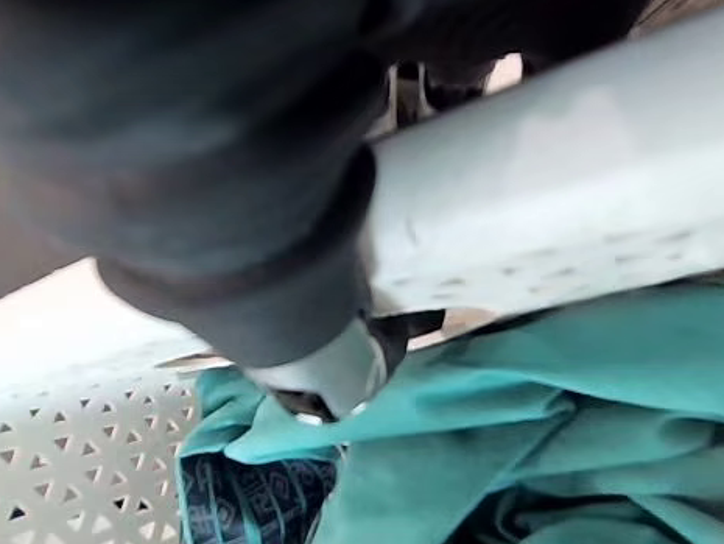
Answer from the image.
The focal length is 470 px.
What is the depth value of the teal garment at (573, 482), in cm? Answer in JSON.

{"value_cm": 13.8}

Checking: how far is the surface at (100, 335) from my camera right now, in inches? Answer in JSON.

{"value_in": 4.3}

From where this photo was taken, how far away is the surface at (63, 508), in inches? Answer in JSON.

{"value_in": 7.7}

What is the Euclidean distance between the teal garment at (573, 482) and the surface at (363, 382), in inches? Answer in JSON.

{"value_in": 3.5}

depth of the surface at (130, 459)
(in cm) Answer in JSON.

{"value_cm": 21.5}

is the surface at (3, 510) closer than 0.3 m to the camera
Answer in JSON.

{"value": true}

